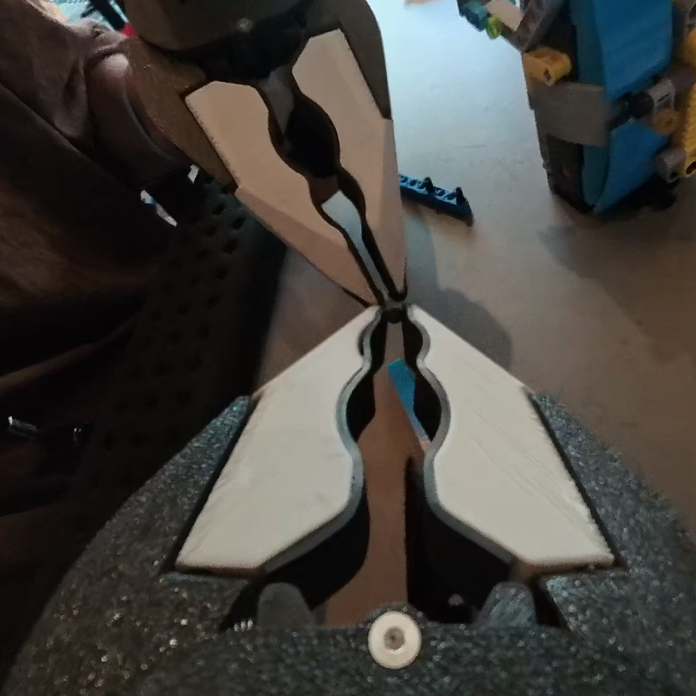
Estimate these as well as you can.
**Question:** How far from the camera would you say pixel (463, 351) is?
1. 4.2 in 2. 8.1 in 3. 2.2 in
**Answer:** 1

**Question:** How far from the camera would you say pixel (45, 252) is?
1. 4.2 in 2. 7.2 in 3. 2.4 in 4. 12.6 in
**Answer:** 4

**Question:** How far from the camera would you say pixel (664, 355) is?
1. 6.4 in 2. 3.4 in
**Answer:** 1

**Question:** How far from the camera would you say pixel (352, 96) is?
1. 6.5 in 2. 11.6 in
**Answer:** 1

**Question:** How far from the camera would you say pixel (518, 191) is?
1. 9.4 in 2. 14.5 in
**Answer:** 1

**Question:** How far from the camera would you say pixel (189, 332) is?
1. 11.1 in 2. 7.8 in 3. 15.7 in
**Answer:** 1

